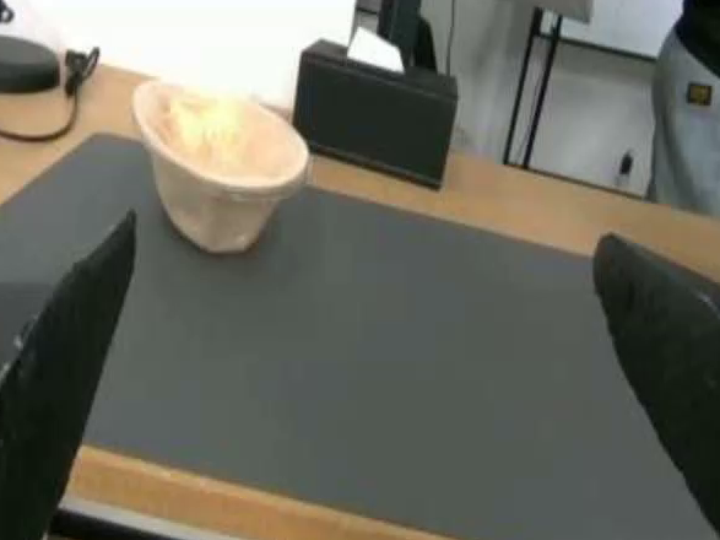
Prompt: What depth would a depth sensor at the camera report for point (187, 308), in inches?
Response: 17.3 inches

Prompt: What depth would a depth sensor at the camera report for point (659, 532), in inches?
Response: 13.9 inches

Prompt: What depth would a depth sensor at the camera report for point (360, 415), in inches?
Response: 15.1 inches

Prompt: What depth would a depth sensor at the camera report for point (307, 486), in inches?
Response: 12.8 inches

